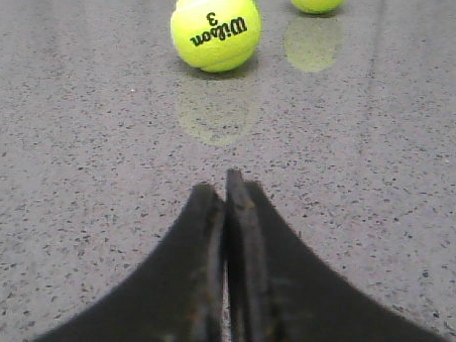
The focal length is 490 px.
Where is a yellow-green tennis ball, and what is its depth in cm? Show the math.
Pixel: (215, 24)
Endpoints: (171, 26), (260, 26)
Size in the image = 260 − 171 = 89 px
True size ≈ 6.9 cm
Distance from the camera = focal length × true size ÷ size in the image = 490 × 6.9 ÷ 89 = 38.0 cm
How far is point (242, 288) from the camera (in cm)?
8.9
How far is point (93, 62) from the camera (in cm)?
43.2
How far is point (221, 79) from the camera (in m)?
0.390
